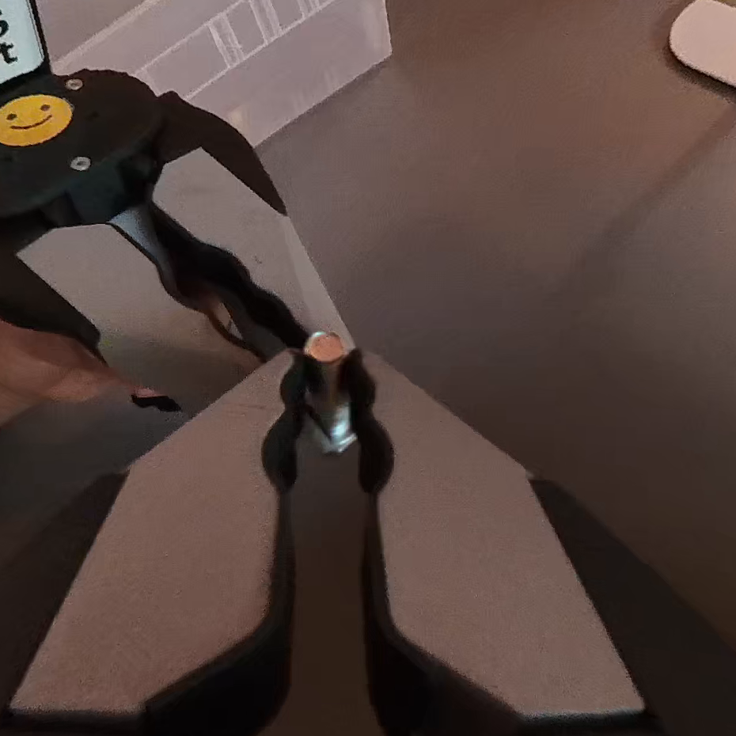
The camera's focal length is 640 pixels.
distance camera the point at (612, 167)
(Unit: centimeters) It's about 30.9 cm away.
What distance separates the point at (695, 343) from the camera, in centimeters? It's about 25.6 cm away.
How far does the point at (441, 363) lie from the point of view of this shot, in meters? Looks like 0.280 m.
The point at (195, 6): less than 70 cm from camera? Yes
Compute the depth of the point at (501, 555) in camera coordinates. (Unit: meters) That's 0.082 m.
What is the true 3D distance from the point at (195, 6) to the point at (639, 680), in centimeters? They're about 33.0 cm apart.
